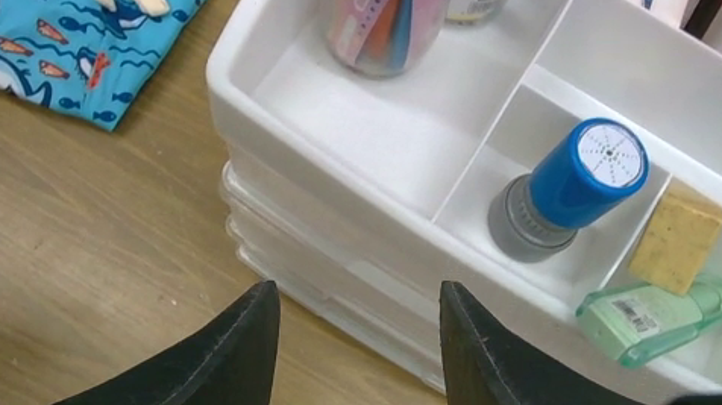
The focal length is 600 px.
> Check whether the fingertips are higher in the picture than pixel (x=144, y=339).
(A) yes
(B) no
(A) yes
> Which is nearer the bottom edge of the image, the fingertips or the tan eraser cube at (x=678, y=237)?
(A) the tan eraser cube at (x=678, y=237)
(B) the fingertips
(B) the fingertips
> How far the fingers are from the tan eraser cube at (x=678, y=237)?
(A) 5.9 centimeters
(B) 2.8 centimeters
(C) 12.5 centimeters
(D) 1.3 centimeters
(C) 12.5 centimeters
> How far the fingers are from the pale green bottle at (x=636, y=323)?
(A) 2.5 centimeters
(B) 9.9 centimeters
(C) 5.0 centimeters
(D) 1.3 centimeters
(B) 9.9 centimeters
